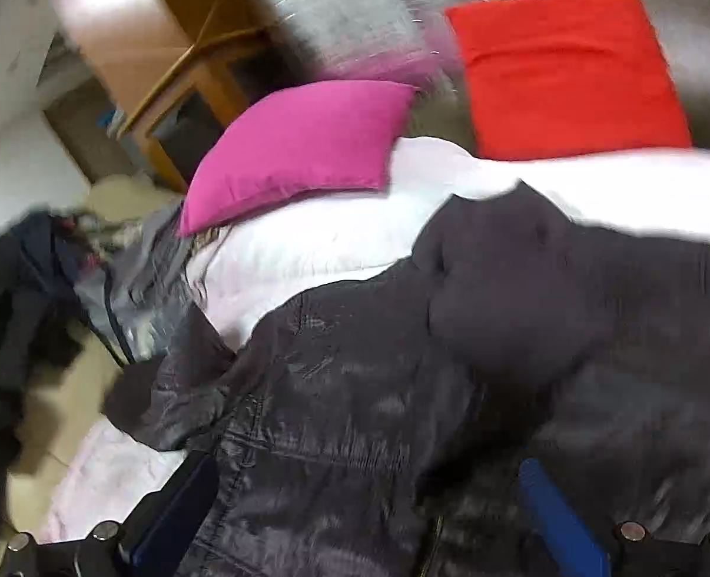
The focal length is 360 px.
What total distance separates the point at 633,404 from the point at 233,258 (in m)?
0.578

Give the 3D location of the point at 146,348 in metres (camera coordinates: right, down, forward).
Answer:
(-0.382, 0.095, 0.576)

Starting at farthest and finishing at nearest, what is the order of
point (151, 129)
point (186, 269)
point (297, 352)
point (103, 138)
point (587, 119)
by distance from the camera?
point (103, 138)
point (151, 129)
point (186, 269)
point (587, 119)
point (297, 352)

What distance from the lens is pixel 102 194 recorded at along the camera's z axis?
799mm

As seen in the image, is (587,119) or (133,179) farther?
(133,179)

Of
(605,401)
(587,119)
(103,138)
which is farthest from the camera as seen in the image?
(103,138)

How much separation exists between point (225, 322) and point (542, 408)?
18.29 inches

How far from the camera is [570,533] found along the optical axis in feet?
0.204

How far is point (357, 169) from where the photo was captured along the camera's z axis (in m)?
0.438

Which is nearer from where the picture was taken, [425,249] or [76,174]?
[425,249]

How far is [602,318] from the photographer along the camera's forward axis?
0.651ft

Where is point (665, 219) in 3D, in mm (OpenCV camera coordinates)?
(318, -89, 269)

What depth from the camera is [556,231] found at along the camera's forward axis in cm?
29.4

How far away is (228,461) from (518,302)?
26.7 cm

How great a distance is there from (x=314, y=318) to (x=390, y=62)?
659 mm

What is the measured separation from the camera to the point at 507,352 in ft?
0.726

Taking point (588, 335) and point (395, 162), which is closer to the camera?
point (588, 335)

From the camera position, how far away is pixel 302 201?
514 millimetres

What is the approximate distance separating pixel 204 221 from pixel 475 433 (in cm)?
53.5

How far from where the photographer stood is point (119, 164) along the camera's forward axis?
9.800 ft

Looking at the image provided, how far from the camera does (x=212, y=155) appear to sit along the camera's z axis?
1.845 ft

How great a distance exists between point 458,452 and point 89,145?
4247 millimetres

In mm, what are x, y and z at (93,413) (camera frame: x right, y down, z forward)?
(-514, 217, 539)
